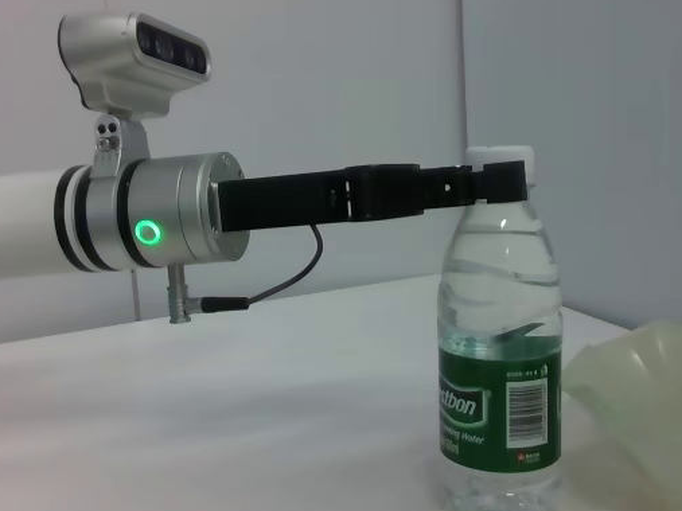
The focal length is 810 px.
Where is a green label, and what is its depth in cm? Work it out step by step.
Pixel: (499, 405)
Edges: (440, 411), (558, 412)
Apparent size = sqrt((558 - 440)^2 + (412 - 411)^2) = 118 px
True size: about 5.6 cm
Distance = focal length * true size / apparent size = 810 * 5.6 / 118 = 38.4 cm
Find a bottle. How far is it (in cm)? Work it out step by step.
Pixel: (499, 296)
Edges: (440, 365), (560, 365)
Apparent size = 560 - 440 = 120 px
True size: about 5.6 cm
Distance = focal length * true size / apparent size = 810 * 5.6 / 120 = 37.8 cm
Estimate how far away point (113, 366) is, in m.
0.646
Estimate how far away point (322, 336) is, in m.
0.696
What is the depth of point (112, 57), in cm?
38.6
